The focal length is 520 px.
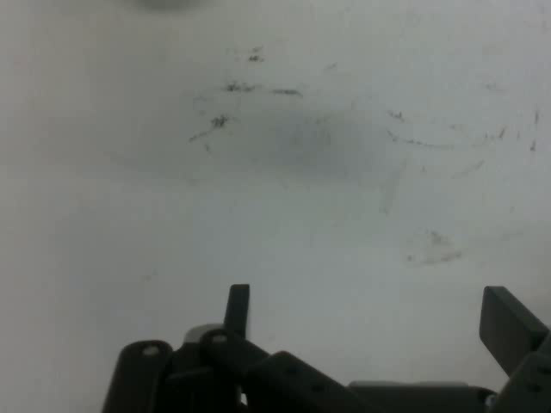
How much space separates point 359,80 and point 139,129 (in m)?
0.14

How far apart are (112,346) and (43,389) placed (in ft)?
0.20

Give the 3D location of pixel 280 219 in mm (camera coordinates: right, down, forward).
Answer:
(3, 9, 337)

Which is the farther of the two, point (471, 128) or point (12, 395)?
point (12, 395)

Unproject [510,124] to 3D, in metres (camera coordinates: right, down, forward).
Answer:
(0.141, -0.049, 0.317)

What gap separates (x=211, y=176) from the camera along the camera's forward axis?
0.34 m

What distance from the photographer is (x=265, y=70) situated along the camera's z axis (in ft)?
1.09

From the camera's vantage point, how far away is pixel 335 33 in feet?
1.06

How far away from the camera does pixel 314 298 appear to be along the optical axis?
0.34 meters

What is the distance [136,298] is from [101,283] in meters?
0.03

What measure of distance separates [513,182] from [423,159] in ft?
0.18

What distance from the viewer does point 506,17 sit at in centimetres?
31.3

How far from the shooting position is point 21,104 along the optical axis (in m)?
0.35

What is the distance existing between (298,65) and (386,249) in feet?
0.42

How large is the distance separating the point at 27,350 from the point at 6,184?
0.380 feet

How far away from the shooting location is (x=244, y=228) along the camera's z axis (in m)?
0.34

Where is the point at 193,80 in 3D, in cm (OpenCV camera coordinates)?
(-5.3, -8.1, 33.7)

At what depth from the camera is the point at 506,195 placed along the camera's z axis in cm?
32.1

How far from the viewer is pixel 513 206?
12.64 inches

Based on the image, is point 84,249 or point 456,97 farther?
point 84,249

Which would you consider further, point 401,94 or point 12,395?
point 12,395
